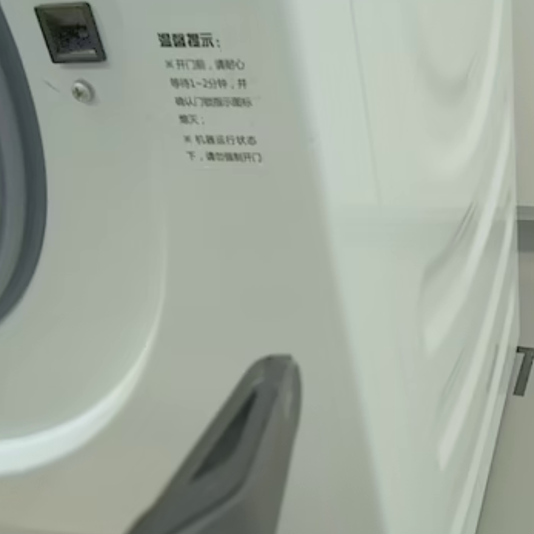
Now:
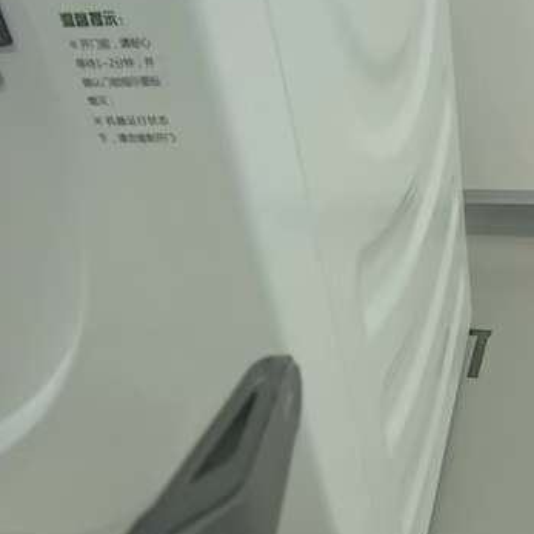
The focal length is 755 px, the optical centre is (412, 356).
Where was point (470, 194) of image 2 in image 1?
[524, 211]
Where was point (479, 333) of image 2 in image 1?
[526, 350]
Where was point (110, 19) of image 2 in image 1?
[207, 41]
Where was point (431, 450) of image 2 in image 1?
[478, 467]
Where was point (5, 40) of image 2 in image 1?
[99, 57]
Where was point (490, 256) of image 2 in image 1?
out of view
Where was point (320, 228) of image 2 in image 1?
[390, 247]
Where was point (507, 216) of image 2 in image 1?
out of view
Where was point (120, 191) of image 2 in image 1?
[203, 207]
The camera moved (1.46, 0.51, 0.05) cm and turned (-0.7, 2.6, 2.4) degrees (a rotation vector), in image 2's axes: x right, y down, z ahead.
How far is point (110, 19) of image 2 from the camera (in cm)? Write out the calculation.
Match in image 1: (207, 41)
Lens distortion: small
With the camera's turn undone = (207, 41) rotated by (0.7, -2.6, -2.4) degrees = (155, 35)
Shift in x = 155 − 110 = 45 px
Pixels from centre = 155 − 412 = -257 px
Depth = (focal length × move right − pixels from centre × move ahead) / shift = (755 × 1.46 − (-257) × 0.05) / 45 = (1102.3 − (-12.85)) / 45 = 1115.15 / 45 = 24.8 cm
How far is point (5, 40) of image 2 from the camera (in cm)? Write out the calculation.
Match in image 1: (99, 57)
Lens distortion: small
With the camera's turn undone = (99, 57) rotated by (0.7, -2.6, -2.4) degrees = (44, 54)
Shift in x = 44 − 5 = 39 px
Pixels from centre = 44 − 412 = -368 px
Depth = (focal length × move right − pixels from centre × move ahead) / shift = (755 × 1.46 − (-368) × 0.05) / 39 = (1102.3 − (-18.4)) / 39 = 1120.7 / 39 = 28.7 cm
